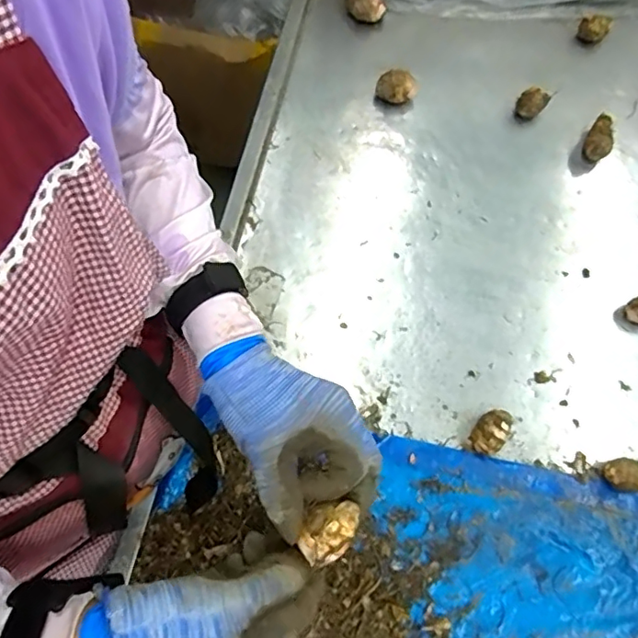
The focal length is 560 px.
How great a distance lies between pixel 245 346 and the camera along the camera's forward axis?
1.306 ft

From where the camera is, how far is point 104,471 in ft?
1.300

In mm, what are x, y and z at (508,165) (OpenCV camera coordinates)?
(232, -188, 685)

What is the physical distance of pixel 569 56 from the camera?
0.749m

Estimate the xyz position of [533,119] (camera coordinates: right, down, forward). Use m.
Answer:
(0.270, -0.250, 0.703)

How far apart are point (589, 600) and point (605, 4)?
716mm

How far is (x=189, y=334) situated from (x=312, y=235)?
0.936ft

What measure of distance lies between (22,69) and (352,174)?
49.5 centimetres

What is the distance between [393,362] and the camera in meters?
0.619

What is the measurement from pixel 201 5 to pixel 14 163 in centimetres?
121.6

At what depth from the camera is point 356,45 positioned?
29.73 inches

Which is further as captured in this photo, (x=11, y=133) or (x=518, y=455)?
(x=518, y=455)

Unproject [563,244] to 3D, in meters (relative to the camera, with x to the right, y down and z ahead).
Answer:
(0.290, -0.088, 0.664)

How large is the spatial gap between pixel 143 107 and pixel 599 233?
0.542 metres

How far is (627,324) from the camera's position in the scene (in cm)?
63.8

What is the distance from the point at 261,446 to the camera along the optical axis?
1.216 feet

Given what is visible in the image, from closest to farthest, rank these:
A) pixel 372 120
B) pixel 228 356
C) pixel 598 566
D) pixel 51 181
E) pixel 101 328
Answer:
pixel 51 181 → pixel 101 328 → pixel 228 356 → pixel 598 566 → pixel 372 120

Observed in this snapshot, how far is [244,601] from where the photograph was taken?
1.113 feet

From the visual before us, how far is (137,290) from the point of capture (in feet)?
1.025

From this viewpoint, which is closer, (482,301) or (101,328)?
(101,328)

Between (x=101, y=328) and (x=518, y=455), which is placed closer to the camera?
(x=101, y=328)

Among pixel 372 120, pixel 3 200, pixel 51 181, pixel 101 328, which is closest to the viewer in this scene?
pixel 3 200

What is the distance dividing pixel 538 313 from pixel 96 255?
0.510 m
